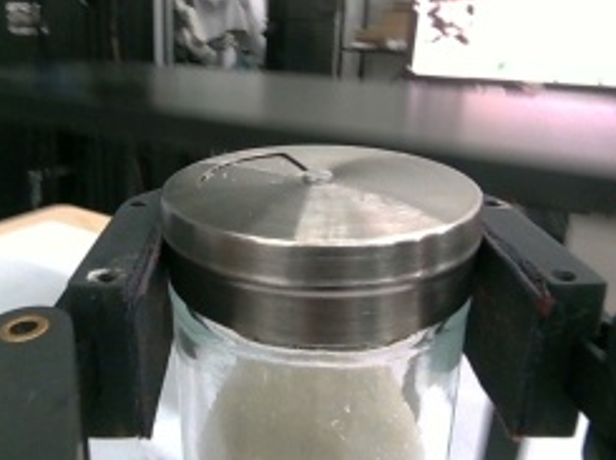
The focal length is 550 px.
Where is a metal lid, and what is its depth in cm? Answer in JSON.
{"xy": [323, 235], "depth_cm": 7.2}
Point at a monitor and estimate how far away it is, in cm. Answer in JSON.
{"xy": [539, 11], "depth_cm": 134.8}
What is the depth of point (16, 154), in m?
2.035
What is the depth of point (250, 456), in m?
0.080
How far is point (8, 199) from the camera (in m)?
2.046
